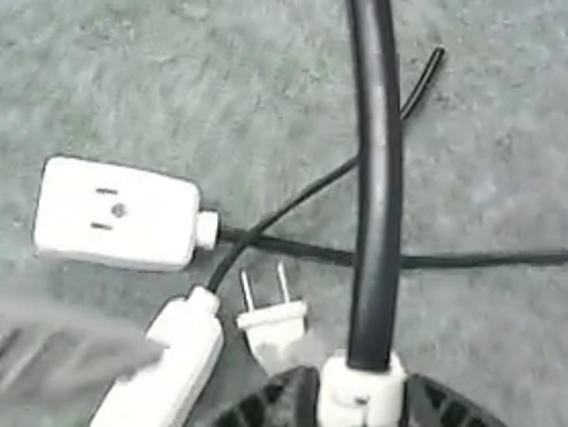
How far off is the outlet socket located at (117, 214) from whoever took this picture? 0.308 meters
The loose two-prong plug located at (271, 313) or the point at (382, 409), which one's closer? the point at (382, 409)
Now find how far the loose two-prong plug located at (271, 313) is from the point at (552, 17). 0.163 meters
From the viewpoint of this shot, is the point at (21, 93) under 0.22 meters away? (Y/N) N
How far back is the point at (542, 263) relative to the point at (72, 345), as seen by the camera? 0.211 meters
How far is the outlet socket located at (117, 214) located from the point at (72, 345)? 0.193 meters
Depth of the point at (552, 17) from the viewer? 0.358 meters
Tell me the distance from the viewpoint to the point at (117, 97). 0.343 meters
